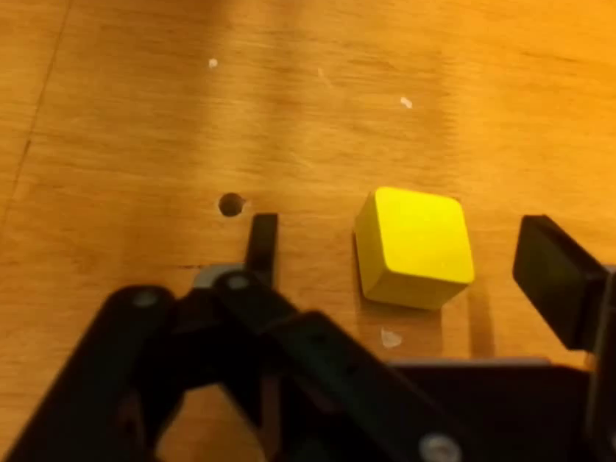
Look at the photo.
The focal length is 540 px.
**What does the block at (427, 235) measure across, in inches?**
1.7 inches

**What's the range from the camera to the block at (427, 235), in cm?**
19.6 centimetres

